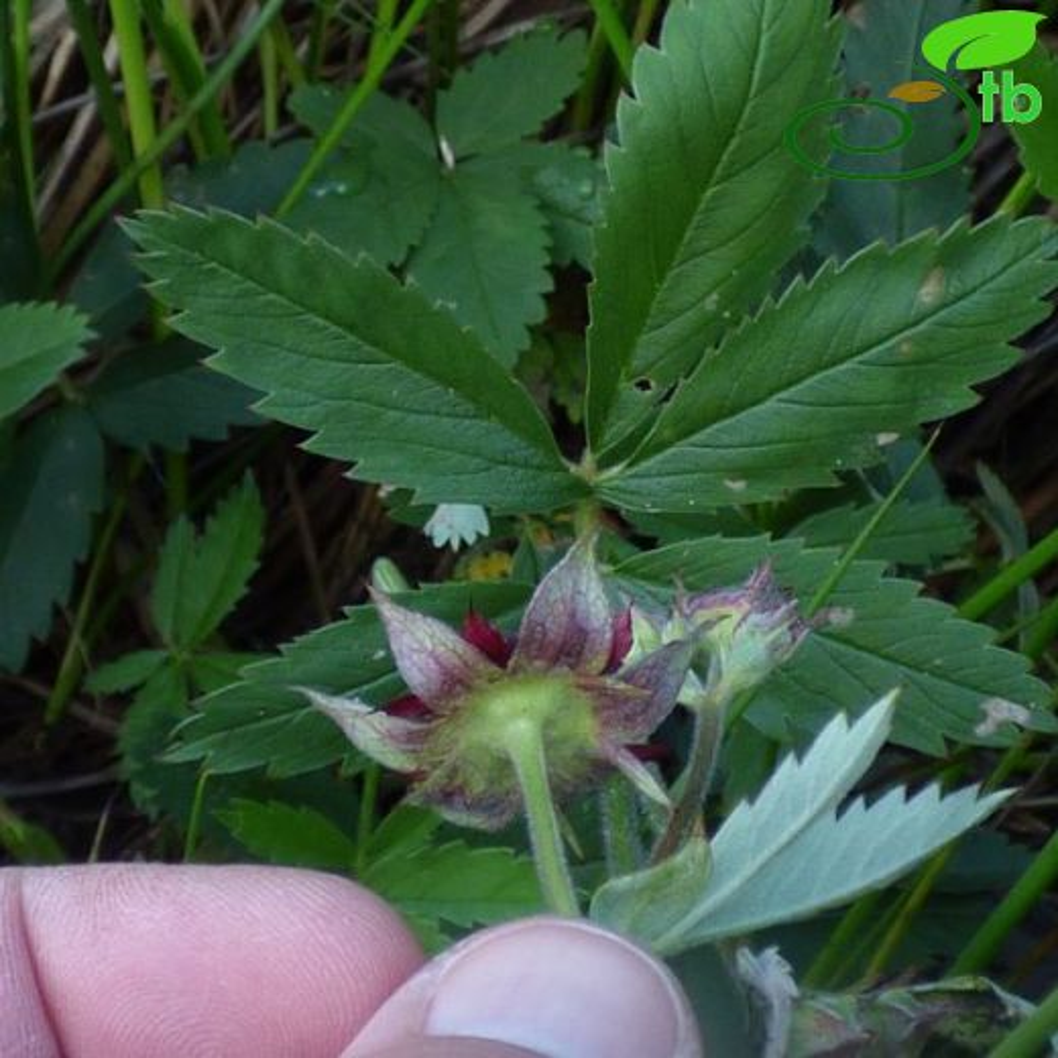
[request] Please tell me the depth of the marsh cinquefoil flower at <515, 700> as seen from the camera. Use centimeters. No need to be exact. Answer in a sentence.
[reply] It's about 15 centimetres away.
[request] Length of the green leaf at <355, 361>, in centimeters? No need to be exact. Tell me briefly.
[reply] Approximately 4 centimetres.
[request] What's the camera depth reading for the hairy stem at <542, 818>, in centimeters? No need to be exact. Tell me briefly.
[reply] Roughly 15 centimetres from the viewpoint.
